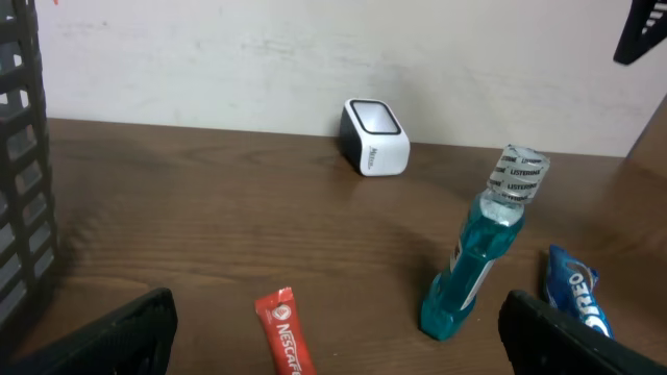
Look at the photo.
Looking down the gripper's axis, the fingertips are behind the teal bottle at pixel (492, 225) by 14 cm.
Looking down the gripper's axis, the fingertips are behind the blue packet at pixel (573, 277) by 19 cm.
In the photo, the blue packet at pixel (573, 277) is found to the right of the gripper.
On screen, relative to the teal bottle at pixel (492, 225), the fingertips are lower.
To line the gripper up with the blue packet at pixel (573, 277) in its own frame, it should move 24 cm right and 15 cm down.
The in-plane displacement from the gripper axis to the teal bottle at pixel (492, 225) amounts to 11 cm right and 6 cm down.
